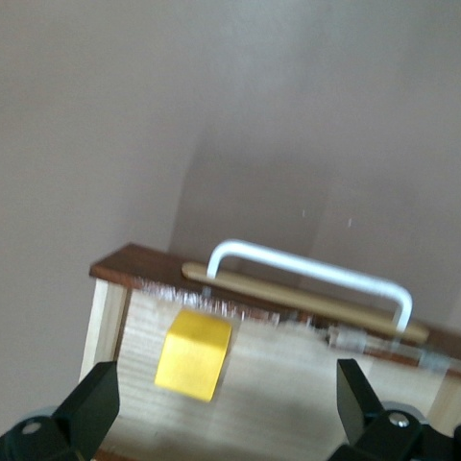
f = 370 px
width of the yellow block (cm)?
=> 4.9
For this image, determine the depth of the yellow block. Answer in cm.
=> 30.0
